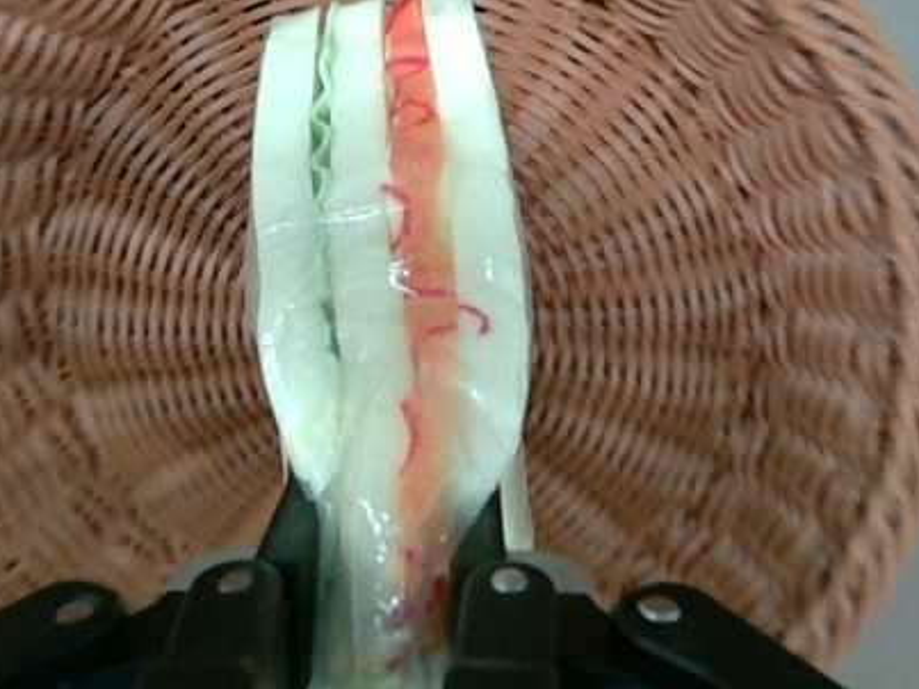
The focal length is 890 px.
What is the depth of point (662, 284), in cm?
26.1
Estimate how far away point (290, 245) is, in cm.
16.3
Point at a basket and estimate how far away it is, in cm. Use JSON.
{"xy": [710, 242], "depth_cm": 26.0}
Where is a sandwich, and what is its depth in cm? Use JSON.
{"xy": [393, 331], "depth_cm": 15.5}
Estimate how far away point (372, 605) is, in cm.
13.5
